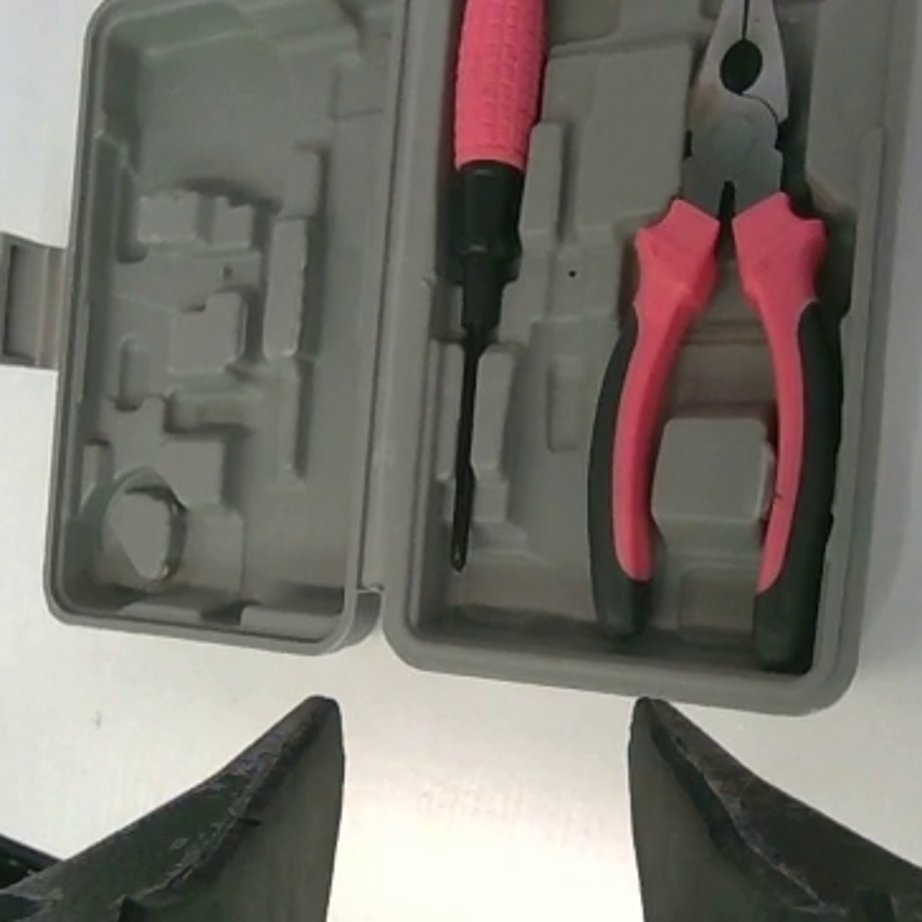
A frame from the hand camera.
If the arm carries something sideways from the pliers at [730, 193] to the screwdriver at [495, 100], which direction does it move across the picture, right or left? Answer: Left
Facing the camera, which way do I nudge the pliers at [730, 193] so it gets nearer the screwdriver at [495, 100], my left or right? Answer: Right
